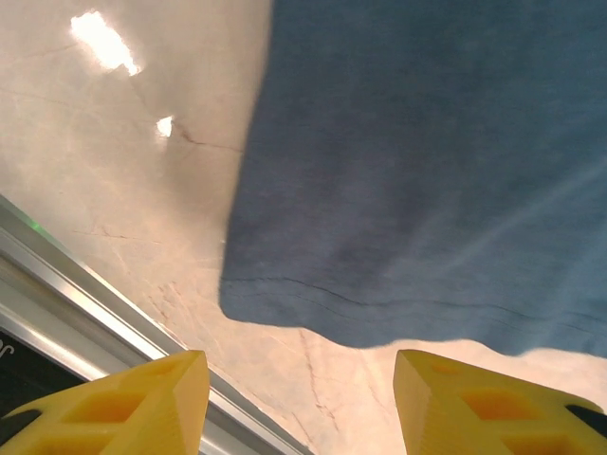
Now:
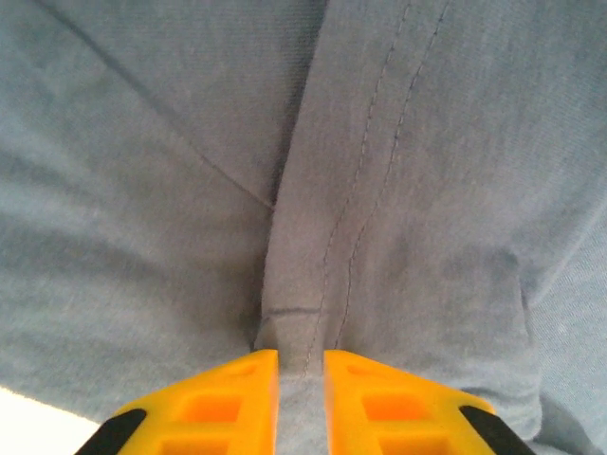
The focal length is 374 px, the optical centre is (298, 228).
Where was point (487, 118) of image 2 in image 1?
out of view
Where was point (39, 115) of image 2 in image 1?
out of view
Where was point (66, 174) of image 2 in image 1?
out of view
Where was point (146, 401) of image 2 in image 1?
on the gripper
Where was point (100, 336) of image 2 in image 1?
out of view
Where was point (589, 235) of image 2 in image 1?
out of view
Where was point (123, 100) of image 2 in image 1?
out of view
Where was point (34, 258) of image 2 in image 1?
out of view
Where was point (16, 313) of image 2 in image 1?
out of view
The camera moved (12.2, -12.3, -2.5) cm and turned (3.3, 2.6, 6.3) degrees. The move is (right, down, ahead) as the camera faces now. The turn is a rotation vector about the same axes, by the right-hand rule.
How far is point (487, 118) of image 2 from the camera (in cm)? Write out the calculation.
Match in image 1: out of view, so can't triangulate
Depth by eye ≈ 7.8 cm
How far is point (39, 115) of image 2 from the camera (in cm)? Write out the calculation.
Match in image 1: out of view, so can't triangulate
Depth by eye ≈ 6.8 cm
